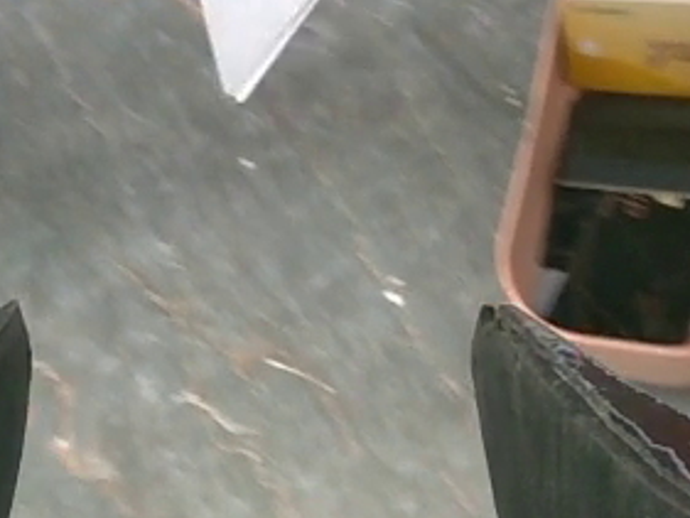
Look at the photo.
Query: Estimate the camera's range to point (146, 352). (in centimetres) Leave out the unit.
Result: 49.2
Query: Estimate the camera's range to point (428, 448). (in centimetres) Leave out the unit.
Result: 43.4
Query: Estimate the camera's range to point (124, 241). (in centimetres) Leave out the unit.
Result: 52.5
Query: Estimate the camera's range to point (394, 141). (in centimetres) Leave out the unit.
Result: 50.9
Query: Estimate the camera's range to point (101, 214). (in centimetres) Leave out the unit.
Result: 53.7
Query: Estimate the camera's range to point (131, 259). (in centimetres) Leave out the unit.
Result: 51.9
